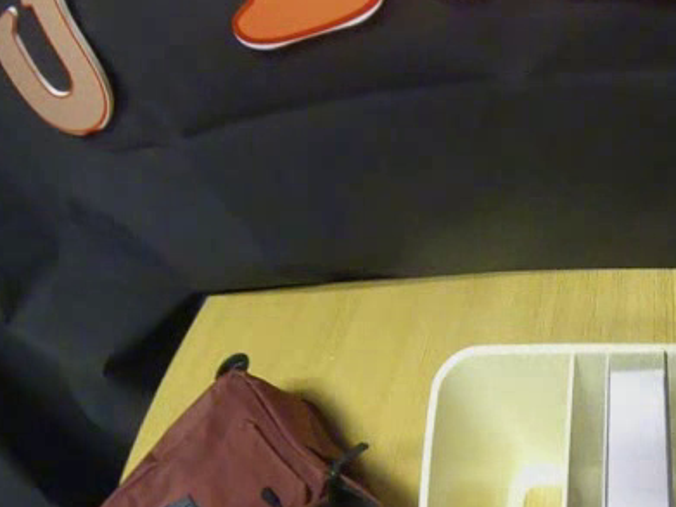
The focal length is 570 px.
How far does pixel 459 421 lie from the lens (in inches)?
13.48

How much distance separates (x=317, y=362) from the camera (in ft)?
2.133

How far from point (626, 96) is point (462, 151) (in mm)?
137

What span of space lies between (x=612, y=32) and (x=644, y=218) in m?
0.214

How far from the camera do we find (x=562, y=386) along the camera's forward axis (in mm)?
316

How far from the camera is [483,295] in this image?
2.011 ft

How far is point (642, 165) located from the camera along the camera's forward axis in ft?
1.246

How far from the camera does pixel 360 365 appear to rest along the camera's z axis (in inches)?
24.11

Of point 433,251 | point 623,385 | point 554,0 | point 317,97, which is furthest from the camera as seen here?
point 433,251

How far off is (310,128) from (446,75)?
131 millimetres

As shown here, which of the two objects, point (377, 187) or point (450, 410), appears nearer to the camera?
point (450, 410)

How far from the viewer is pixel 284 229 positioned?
1.984ft

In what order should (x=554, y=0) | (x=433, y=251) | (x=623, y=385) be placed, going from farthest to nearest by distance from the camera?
(x=433, y=251)
(x=554, y=0)
(x=623, y=385)

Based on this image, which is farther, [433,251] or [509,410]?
[433,251]

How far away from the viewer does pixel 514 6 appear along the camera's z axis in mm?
307

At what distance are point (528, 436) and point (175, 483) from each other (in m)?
0.338

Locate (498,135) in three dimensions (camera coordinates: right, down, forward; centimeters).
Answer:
(11.1, -10.2, 40.7)

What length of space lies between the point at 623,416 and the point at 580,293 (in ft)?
1.210

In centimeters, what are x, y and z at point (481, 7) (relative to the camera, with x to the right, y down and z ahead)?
(6.4, -17.6, 31.5)

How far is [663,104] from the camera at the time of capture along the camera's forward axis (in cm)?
32.5

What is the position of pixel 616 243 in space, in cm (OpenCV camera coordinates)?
(25.1, -1.7, 47.1)

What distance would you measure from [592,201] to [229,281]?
1.488 feet
